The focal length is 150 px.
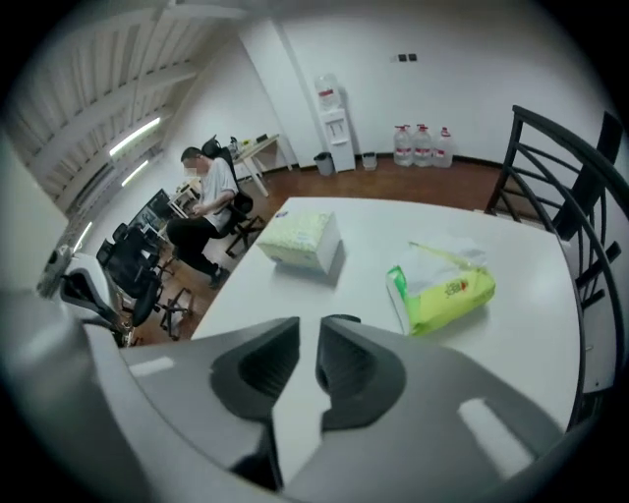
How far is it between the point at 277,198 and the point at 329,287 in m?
2.359

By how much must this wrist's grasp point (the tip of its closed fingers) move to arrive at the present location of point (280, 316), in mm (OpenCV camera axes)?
(-50, 77, 148)

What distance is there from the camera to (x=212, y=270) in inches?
57.84

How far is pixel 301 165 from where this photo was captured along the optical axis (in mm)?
2609

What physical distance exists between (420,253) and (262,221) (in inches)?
83.88

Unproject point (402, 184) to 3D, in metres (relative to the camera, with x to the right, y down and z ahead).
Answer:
(1.098, -0.752, 1.565)

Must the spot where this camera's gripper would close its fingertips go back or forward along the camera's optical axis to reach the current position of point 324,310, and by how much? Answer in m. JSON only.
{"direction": "forward", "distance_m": 0.130}

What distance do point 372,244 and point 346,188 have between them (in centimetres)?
180.2

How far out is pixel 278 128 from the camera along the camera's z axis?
2.320 meters

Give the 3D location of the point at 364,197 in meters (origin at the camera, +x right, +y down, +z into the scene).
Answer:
(0.610, -0.563, 1.638)

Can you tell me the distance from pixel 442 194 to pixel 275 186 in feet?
8.807

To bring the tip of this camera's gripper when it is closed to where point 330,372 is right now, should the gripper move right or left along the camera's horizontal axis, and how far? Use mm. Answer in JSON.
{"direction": "right", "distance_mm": 21}

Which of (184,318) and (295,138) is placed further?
(295,138)

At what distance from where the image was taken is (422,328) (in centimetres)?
13.8

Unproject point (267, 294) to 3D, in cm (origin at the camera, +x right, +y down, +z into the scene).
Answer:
(-9.2, 10.0, 29.4)

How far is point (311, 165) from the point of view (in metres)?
2.534

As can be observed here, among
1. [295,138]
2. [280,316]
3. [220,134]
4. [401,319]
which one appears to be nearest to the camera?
[401,319]

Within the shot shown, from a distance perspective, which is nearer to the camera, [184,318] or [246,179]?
[184,318]

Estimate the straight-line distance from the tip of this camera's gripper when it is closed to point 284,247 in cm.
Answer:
15.5

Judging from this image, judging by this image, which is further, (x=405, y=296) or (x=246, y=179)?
(x=246, y=179)

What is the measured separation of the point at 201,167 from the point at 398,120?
96.37 inches

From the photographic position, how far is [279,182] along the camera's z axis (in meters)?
2.821

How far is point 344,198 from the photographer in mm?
400

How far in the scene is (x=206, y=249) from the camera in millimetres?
2155

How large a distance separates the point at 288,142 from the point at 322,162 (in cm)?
102.3

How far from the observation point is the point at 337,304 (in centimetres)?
23.7

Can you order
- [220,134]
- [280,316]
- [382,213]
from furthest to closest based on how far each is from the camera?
[220,134] > [382,213] > [280,316]
